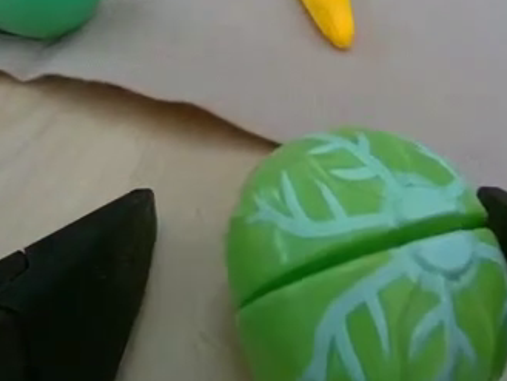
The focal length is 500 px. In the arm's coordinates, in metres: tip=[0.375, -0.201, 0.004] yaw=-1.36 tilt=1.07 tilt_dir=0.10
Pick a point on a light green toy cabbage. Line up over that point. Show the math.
Light green toy cabbage: pixel (373, 292)
Going straight down, the gripper lands at: (303, 217)
Offset right in the image ≈ 0.000 m
Offset up in the image ≈ -0.030 m
Image right, in the arm's axes = (cos(yaw), sin(yaw)) = (cos(-1.36), sin(-1.36)) = (0.209, -0.978)
Image up, in the arm's axes = (-sin(yaw), cos(yaw)) = (0.978, 0.209)
Move = offset right × image right + offset up × image up = 0.000 × (0.209, -0.978) + (-0.030) × (0.978, 0.209) = (-0.029, -0.006) m
Goal = tip + move = (0.375, -0.201) + (-0.029, -0.006) = (0.346, -0.207) m
Distance to move = √((-0.029)² + (-0.006)²) = 0.030 m
Lined up already (within 0.02 m)? 0.030 ≥ 0.02, so no
